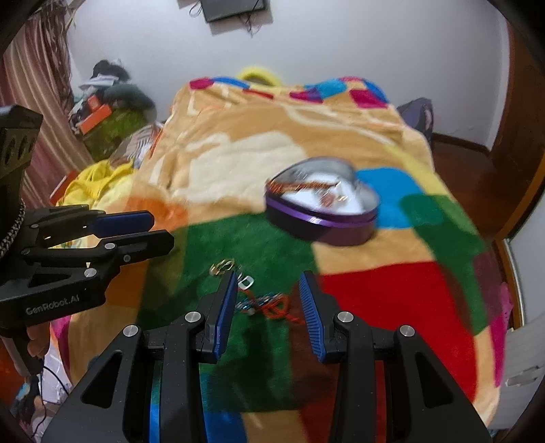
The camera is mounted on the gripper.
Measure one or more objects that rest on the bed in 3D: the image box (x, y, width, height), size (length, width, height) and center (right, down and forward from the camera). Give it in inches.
- purple heart-shaped tin: [265, 157, 114, 89], [4.0, 3.8, 1.2], [2.0, -1.0, 7.6] in

